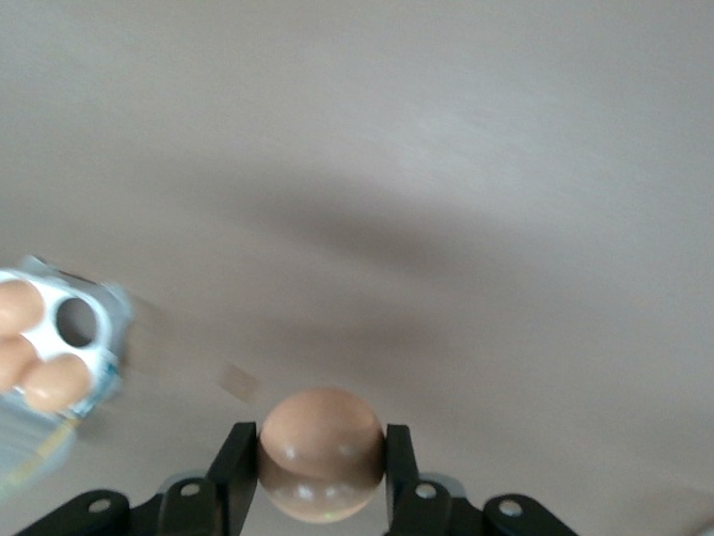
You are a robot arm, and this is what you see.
Question: Farther one, pixel (424,116) or the tan-orange egg @ (323,451)?
Answer: pixel (424,116)

Question: Could you estimate how far pixel (666,431) is from the camera in inches? Digits only.
Answer: 13.3

Question: Could you estimate how far pixel (453,100) is from the camera in inches? Digits only.
Answer: 12.5

Question: I want to know how far pixel (648,113) is from the camera. Answer in inches. Digits only.
Answer: 11.9

Question: So how far away from us is pixel (502,436) in this picture in inches? Digits only.
Answer: 13.9

